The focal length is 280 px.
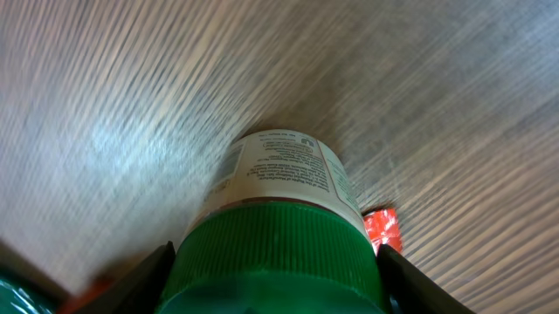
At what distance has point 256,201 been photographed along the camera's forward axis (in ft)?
0.256

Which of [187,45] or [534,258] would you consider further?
[534,258]

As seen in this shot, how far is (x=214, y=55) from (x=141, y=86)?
0.037 m

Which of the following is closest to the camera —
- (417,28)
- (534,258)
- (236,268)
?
(236,268)

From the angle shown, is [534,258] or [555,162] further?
[534,258]

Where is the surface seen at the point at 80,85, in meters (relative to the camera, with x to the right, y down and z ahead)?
(-0.090, -0.033, 0.129)

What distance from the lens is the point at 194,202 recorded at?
6.12 inches

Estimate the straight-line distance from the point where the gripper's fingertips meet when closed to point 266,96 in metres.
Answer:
0.070

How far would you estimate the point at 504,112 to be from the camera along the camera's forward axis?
12.5cm

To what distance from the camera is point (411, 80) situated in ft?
0.397

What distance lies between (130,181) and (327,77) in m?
0.115

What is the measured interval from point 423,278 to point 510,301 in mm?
167

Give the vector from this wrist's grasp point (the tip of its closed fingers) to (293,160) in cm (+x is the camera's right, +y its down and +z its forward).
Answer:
(0.6, -3.4, 0.5)

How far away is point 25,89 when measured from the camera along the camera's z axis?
131mm

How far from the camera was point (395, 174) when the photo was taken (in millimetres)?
142

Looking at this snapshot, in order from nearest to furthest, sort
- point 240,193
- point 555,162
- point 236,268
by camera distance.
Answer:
point 236,268, point 240,193, point 555,162

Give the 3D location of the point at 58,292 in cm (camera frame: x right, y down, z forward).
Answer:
(-15.2, 9.5, 19.5)

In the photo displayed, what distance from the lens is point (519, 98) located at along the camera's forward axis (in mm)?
122

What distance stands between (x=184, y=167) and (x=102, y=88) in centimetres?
5.2

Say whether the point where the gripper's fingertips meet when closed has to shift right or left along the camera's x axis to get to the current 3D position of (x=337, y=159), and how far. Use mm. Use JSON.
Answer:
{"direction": "right", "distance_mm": 29}

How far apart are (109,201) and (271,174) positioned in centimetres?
11.6

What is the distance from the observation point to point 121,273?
184 mm

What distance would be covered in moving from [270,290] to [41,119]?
14.5 cm

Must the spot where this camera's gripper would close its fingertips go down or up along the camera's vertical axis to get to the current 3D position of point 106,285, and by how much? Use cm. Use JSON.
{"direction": "down", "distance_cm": 5.2}

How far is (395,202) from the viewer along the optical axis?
149 millimetres

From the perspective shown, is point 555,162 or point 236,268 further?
point 555,162

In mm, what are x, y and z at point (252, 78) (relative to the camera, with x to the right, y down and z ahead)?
(-10, -34, 124)
